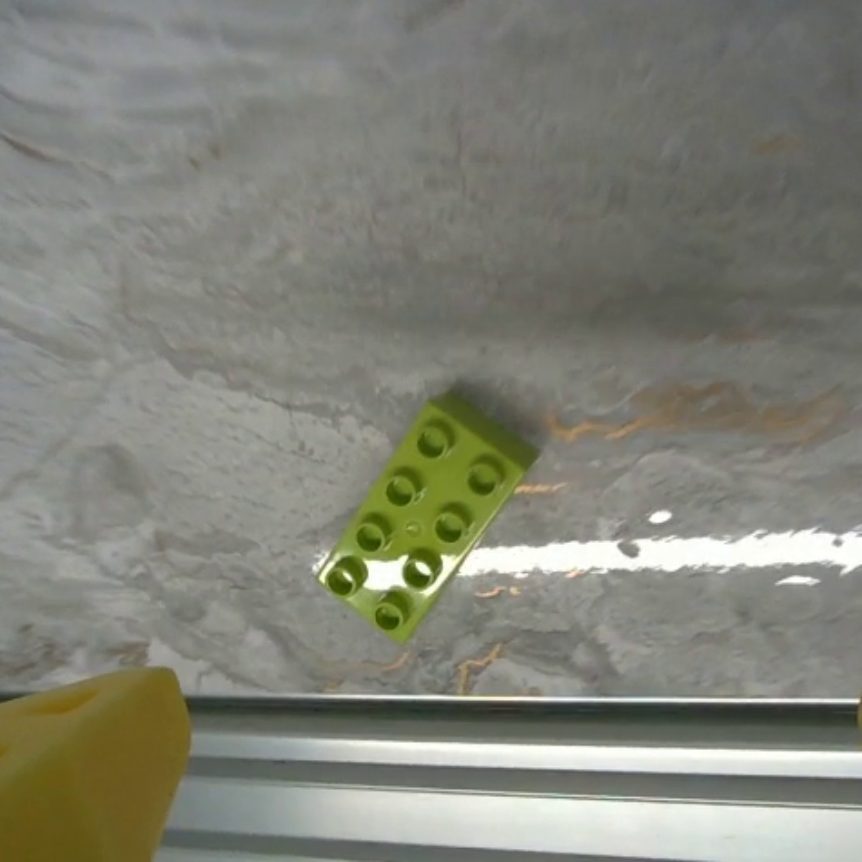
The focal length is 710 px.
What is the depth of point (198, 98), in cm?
20.0
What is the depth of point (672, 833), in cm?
21.4
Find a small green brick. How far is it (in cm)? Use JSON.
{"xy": [454, 470], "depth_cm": 18.4}
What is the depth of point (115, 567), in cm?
23.7
